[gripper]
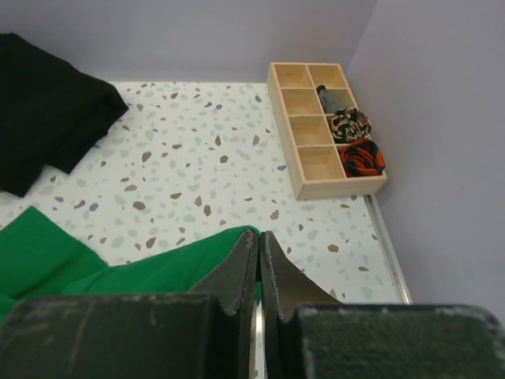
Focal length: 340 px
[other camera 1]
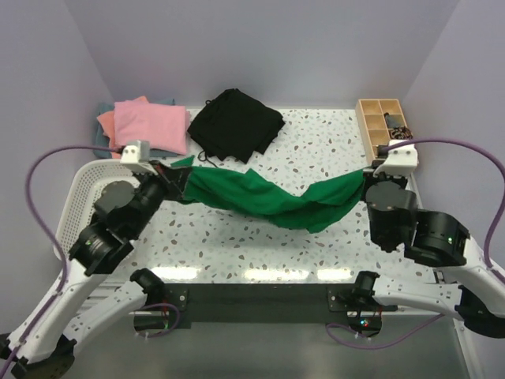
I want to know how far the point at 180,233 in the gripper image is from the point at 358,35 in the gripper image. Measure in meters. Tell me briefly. Looks like 0.559 m.
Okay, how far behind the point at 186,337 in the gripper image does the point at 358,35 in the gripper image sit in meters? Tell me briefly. Roughly 0.693 m farther from the camera.
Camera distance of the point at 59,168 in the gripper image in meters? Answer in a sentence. That's 0.575 m.
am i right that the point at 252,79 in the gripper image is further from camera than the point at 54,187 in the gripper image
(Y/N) Y
